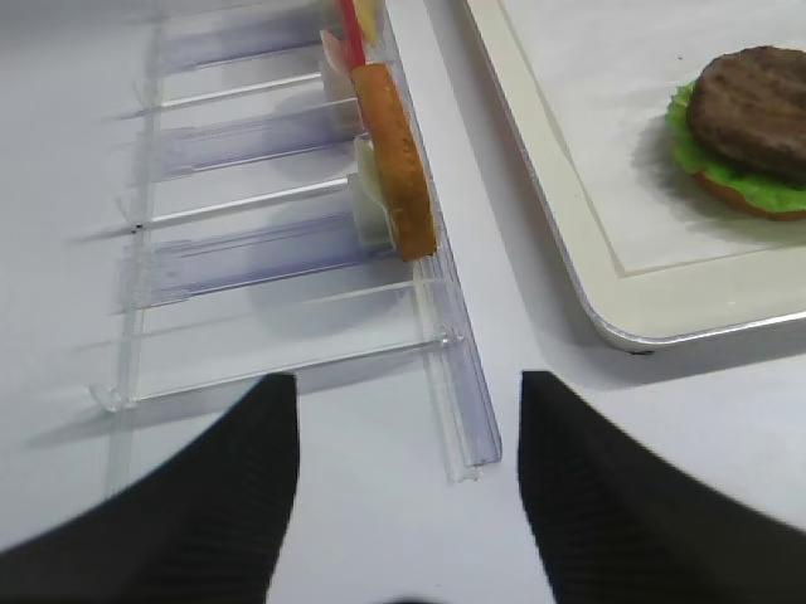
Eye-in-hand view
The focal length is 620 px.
### For the gripper to line up with the meat patty, what vertical move in the tool frame is needed in cm?
3.6cm up

### how far forward along the gripper's axis is the meat patty relative to the finger tips
In cm, please.
~23.2cm

### Lateral offset direction of the meat patty relative to the TCP: left or right?
right

